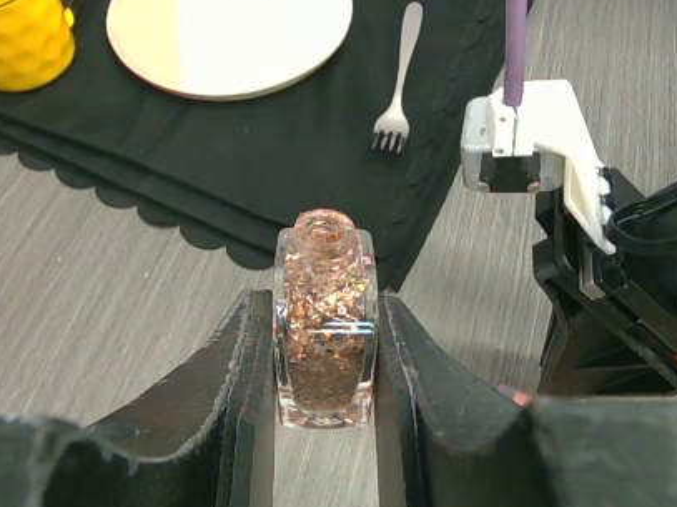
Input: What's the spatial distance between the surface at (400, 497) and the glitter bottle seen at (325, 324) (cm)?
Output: 4 cm.
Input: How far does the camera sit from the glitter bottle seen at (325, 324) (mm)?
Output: 118 mm.
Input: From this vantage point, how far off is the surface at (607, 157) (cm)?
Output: 49 cm.
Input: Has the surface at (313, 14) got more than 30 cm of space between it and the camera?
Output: Yes.
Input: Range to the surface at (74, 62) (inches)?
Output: 21 in.
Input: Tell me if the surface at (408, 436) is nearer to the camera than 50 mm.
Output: No.
